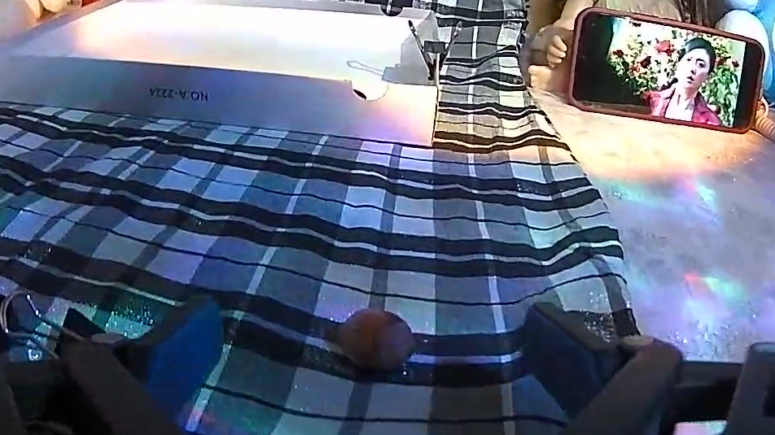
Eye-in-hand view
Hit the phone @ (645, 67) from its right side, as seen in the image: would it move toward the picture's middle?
yes
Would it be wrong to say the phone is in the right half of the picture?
no
